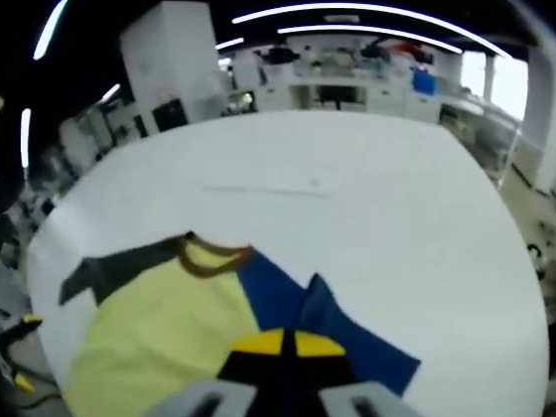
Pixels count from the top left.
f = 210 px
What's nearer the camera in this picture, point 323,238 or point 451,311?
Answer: Point 451,311
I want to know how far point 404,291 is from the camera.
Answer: About 20.7 cm
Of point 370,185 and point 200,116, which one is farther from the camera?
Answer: Point 200,116
